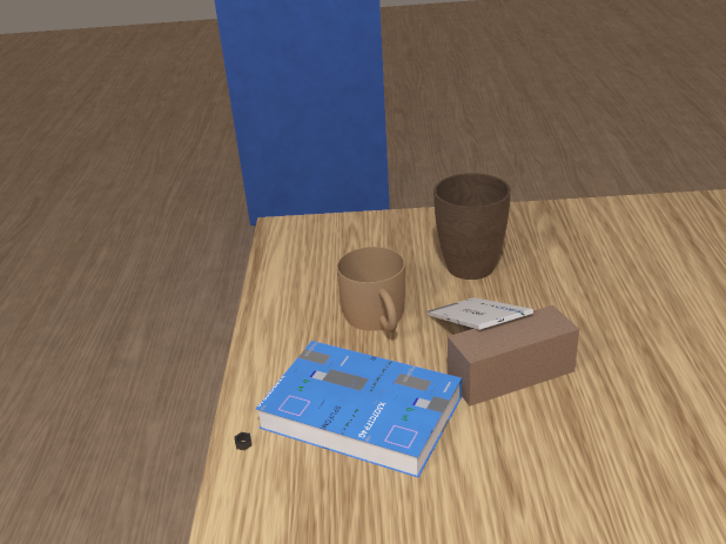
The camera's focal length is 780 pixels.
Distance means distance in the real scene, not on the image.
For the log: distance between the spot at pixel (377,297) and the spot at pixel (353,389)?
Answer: 13.4 cm
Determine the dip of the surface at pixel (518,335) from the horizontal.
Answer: 0°
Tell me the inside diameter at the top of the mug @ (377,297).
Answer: 7.7 cm
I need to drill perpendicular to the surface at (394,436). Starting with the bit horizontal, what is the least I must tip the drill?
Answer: 90°
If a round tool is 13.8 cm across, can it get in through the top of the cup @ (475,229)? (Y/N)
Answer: N
